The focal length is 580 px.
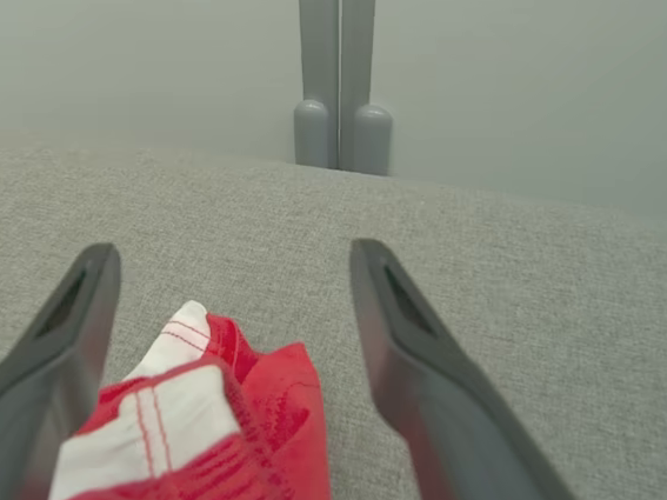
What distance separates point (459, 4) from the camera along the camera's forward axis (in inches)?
20.76

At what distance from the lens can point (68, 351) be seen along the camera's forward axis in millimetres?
78

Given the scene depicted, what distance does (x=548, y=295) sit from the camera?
10.69 inches

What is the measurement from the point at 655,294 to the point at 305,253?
148mm

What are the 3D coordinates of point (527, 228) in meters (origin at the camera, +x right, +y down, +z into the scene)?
(0.092, -0.011, 0.308)

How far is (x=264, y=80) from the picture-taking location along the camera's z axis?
62.8cm

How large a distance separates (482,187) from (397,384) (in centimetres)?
59.2

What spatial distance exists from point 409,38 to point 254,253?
36.2 centimetres

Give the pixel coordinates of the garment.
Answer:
(187, 485)

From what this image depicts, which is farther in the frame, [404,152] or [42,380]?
[404,152]

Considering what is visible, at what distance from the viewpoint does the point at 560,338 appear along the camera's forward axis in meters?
0.253

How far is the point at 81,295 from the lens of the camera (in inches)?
3.47

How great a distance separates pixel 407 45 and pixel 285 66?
12.7 cm

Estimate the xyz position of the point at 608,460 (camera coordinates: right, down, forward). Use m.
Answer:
(0.088, 0.068, 0.215)

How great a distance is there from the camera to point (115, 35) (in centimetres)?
62.6

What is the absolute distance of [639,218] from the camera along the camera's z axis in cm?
31.8

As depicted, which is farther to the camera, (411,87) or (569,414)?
(411,87)

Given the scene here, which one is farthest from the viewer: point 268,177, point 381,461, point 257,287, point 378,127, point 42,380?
point 378,127
